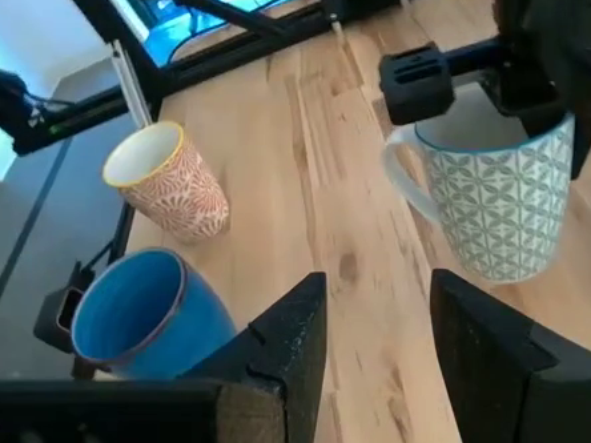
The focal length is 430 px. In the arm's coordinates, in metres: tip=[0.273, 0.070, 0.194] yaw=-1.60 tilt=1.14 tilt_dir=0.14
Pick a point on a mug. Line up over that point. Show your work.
Mug: at (157, 172)
Going straight down, the gripper lands: below the picture
Error right in the picture ≈ -0.211 m
Error up in the picture ≈ 0.222 m
Picture right, in the arm's axes = (cos(yaw), sin(yaw)) = (cos(-1.60), sin(-1.60)) = (-0.029, -1.000)
Picture up, in the arm's axes = (-sin(yaw), cos(yaw)) = (1.000, -0.029)
Move = error right × picture right + error up × picture up = -0.211 × (-0.029, -1.000) + 0.222 × (1.000, -0.029) = (0.228, 0.205) m
Goal = tip + move = (0.273, 0.070) + (0.228, 0.205) = (0.501, 0.275) m
Length of the move = √(0.228² + 0.205²) = 0.307 m
Lined up already (within 0.02 m)? 0.307 ≥ 0.02, so no
